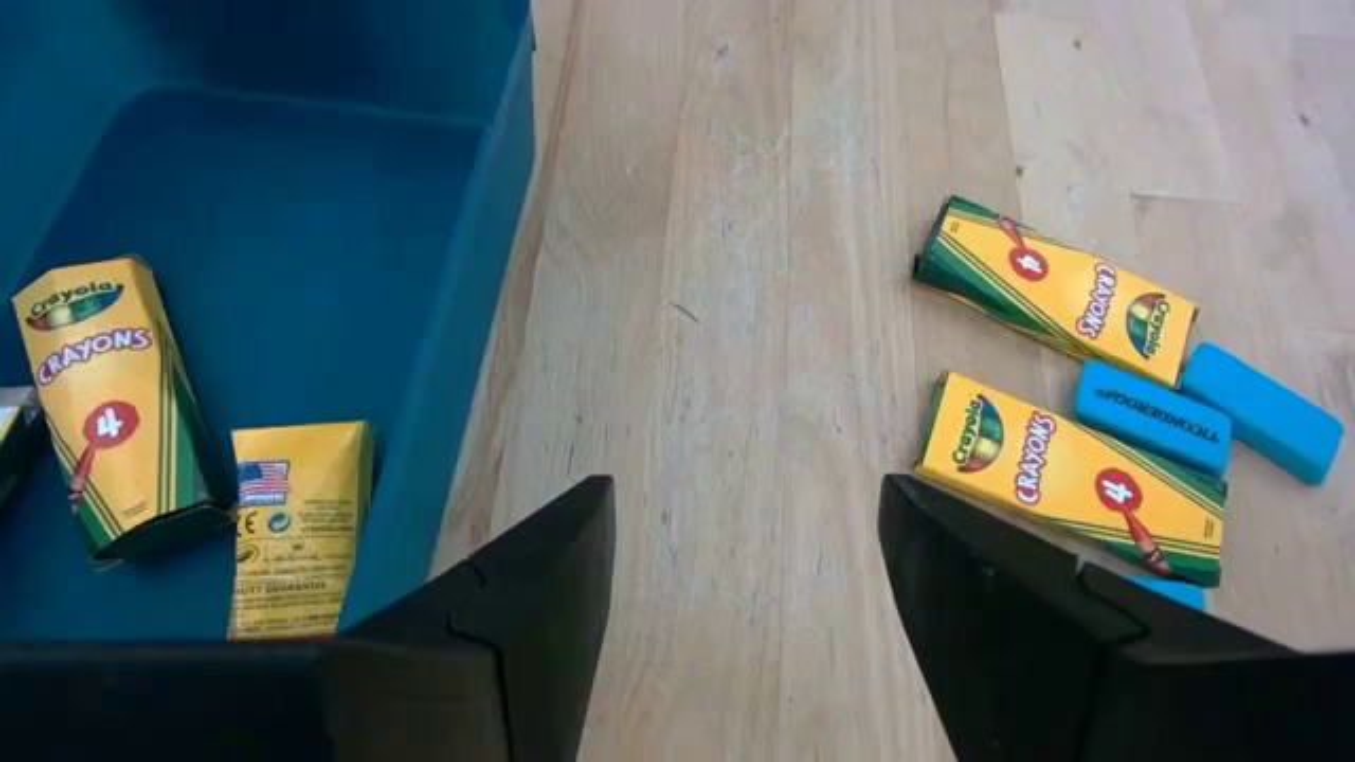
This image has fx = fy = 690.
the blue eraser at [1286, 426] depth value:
23.2 centimetres
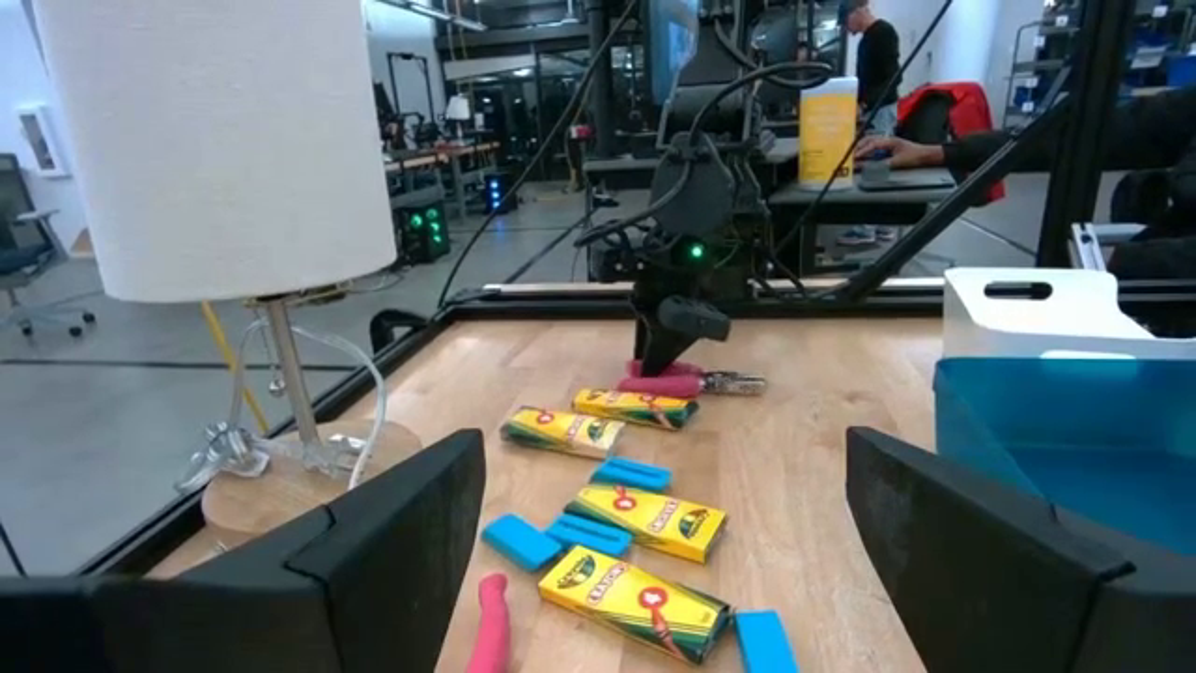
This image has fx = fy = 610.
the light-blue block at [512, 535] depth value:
36.9 centimetres
